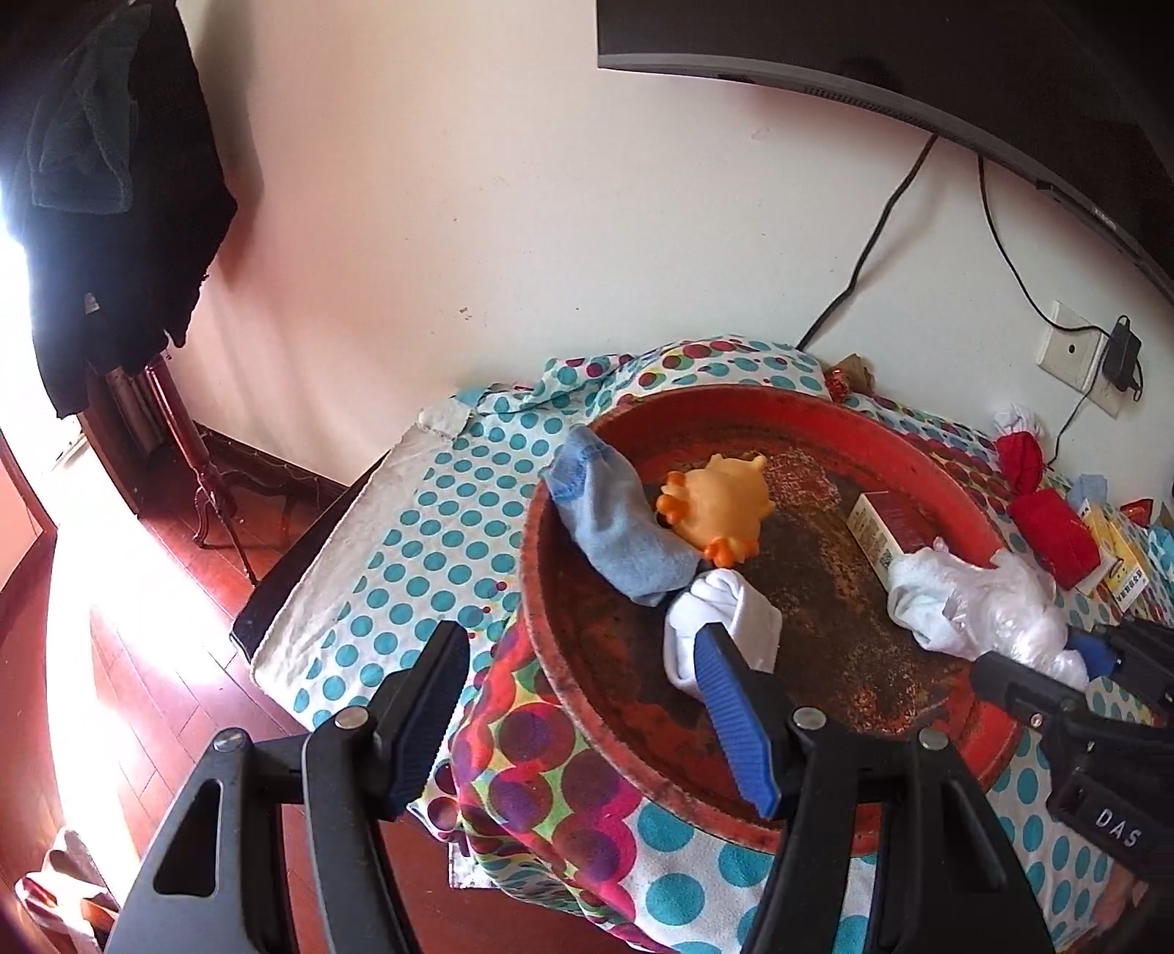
[request] Determine whether the blue sock seen at 596,492 is wider than 0.68 in. Yes or no?
[reply] Yes
[request] Camera-wise, the small carton seen at 882,521 or the worn red round tray, which is closer?
[reply] When the small carton seen at 882,521 and the worn red round tray are compared by distance to the camera, the closer is the worn red round tray.
[request] Can you estimate how long the blue sock seen at 596,492 is? Measure in inches. A rough figure will do.
[reply] The longest measurement of the blue sock seen at 596,492 is around 3 in.
[request] Estimate how far from the lens the blue sock seen at 596,492 is. Measure in inches. A rough figure will do.
[reply] The estimated depth of the blue sock seen at 596,492 from the camera is 8 in.
